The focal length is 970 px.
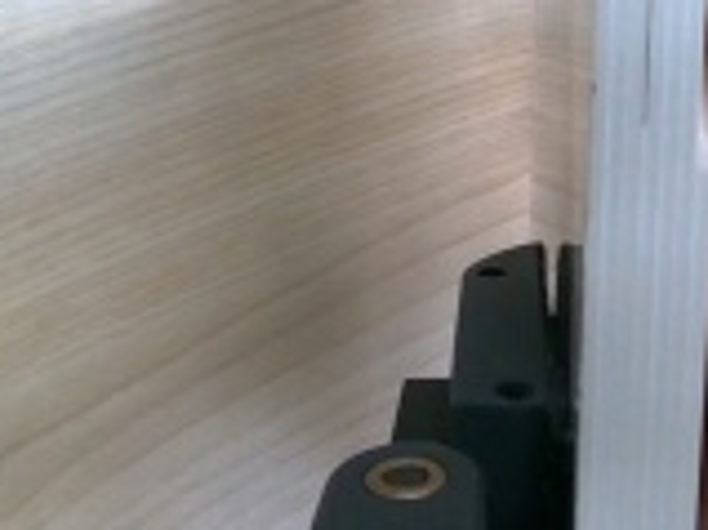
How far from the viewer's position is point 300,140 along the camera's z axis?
8.85 inches

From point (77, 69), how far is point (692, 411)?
171mm

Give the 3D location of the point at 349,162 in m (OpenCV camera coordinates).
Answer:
(0.000, -0.023, 0.228)

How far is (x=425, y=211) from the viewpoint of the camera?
0.767ft

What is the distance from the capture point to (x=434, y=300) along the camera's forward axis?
0.237 m

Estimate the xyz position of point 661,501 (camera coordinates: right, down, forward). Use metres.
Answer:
(0.023, 0.018, 0.070)

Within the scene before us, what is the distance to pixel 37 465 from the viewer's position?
0.215 m

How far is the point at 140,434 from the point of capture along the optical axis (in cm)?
22.1

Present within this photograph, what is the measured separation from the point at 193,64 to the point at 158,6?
0.013 metres

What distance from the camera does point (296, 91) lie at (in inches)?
8.80

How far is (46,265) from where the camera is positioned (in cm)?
21.3

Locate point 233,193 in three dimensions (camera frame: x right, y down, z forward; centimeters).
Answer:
(-2.5, -1.5, 22.2)

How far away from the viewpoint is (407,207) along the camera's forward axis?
0.233m

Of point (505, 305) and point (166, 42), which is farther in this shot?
point (166, 42)

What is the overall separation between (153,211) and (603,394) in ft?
0.527

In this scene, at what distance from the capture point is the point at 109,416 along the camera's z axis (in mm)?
219

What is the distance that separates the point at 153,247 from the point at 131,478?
0.167 feet

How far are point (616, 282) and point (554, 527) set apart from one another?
0.97 inches

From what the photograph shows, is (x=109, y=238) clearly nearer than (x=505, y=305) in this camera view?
No
